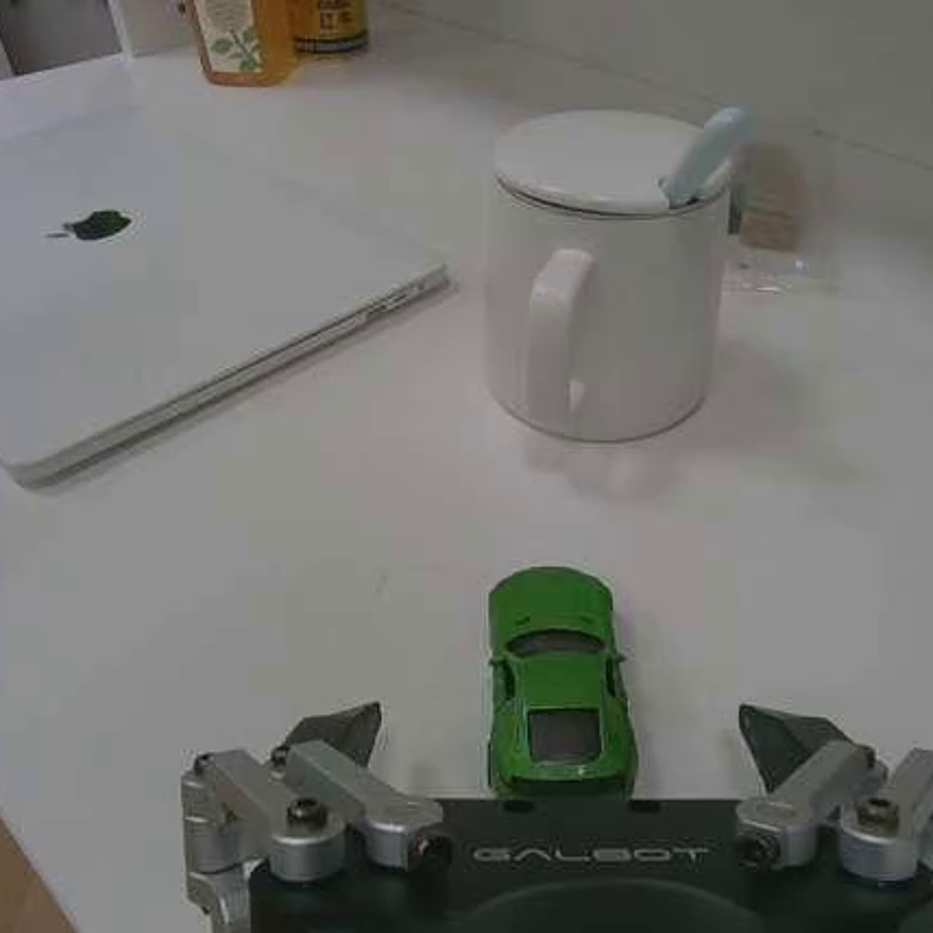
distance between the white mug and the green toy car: 0.135 meters
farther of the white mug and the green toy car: the white mug
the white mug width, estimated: 0.086 meters
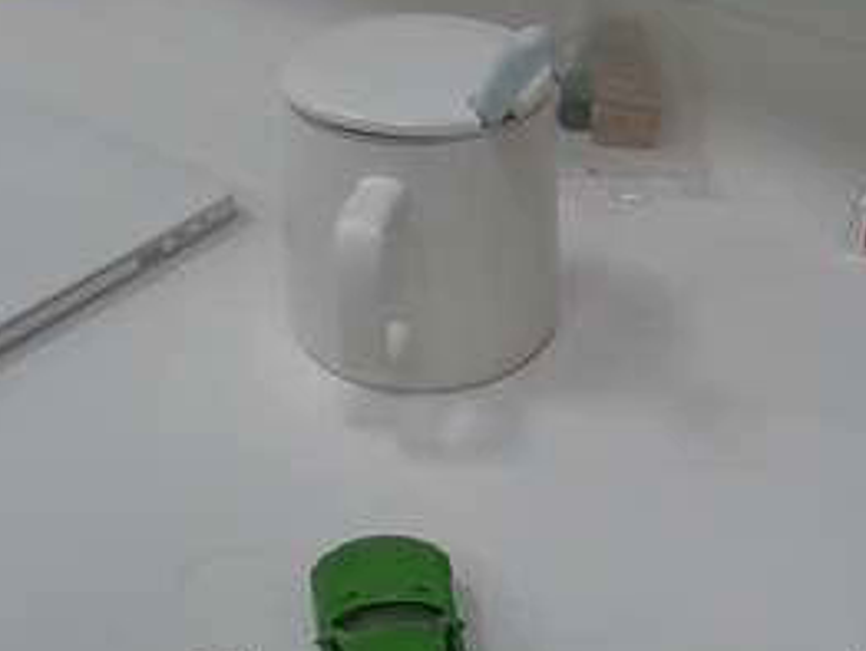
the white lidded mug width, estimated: 0.087 meters
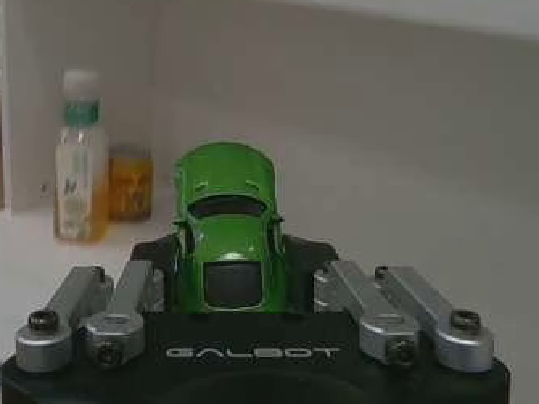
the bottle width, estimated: 0.058 meters
